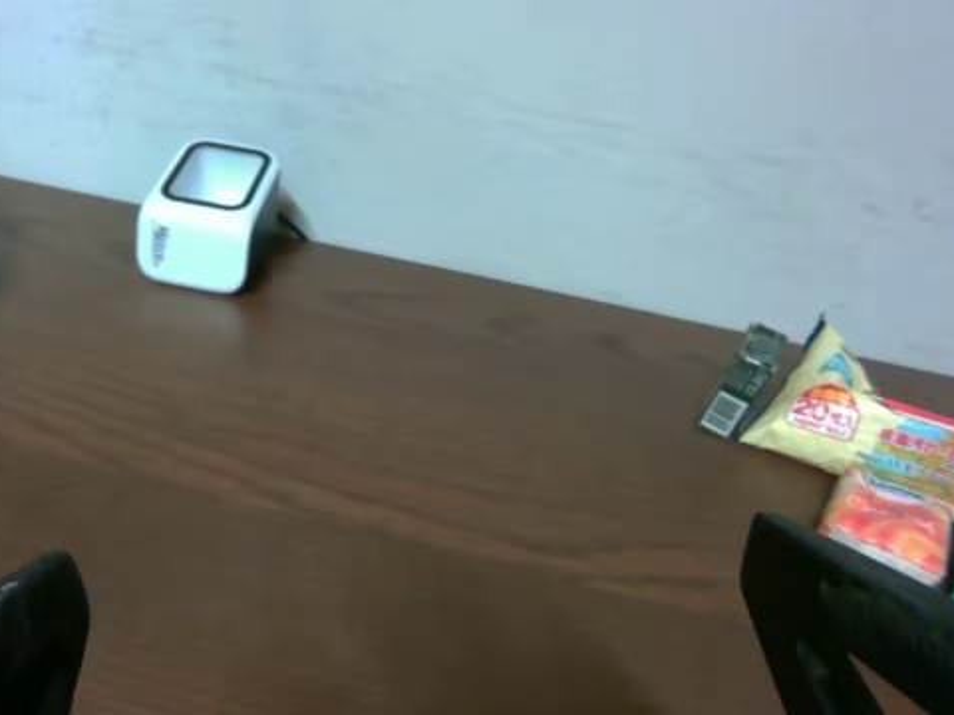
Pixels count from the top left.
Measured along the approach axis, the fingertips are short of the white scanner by 41 centimeters.
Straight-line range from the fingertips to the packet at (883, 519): 37 centimeters.
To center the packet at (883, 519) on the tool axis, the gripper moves 26 centimeters to the right and 15 centimeters down.
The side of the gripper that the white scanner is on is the left.
